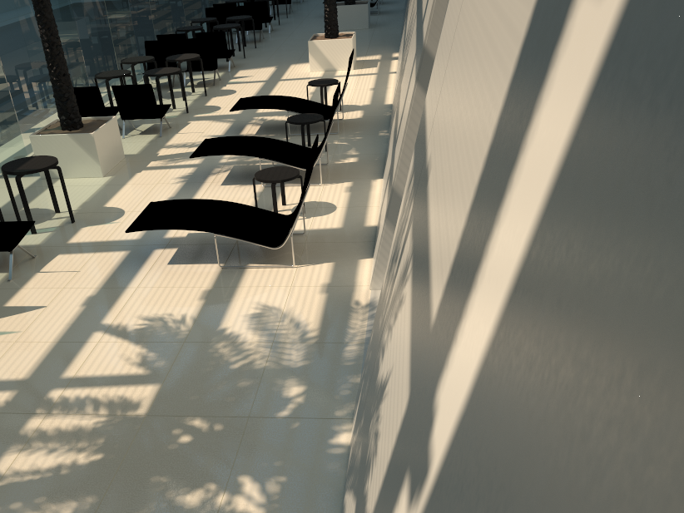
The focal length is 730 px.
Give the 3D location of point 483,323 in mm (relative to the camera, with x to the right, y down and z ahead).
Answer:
(266, 126, 1370)

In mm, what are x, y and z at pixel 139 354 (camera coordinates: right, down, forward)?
(-1803, 860, 6362)

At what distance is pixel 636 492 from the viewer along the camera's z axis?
59 cm

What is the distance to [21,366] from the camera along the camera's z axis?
20.6 ft

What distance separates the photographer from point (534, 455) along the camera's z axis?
877 mm

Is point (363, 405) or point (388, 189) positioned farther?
point (388, 189)

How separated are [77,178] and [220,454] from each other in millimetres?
7463

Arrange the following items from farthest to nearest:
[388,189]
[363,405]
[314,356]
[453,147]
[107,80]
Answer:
[107,80]
[388,189]
[314,356]
[363,405]
[453,147]

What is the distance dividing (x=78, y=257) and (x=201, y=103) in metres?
7.60

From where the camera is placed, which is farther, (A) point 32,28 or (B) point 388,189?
(A) point 32,28

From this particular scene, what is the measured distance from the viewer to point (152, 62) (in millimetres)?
17413

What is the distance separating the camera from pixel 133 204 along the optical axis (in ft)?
33.0

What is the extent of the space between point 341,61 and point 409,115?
37.4 feet

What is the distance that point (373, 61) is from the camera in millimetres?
18473

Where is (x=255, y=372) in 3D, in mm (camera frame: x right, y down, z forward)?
(-721, 958, 6006)

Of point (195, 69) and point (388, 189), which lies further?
point (195, 69)

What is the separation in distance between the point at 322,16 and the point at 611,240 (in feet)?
88.0

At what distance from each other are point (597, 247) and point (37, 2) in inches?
449

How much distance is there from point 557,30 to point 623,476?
92 centimetres

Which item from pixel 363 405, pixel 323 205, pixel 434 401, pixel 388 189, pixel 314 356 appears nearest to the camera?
pixel 434 401

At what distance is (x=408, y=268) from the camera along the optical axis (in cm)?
329

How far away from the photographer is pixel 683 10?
78 cm

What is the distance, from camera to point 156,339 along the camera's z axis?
21.6 ft
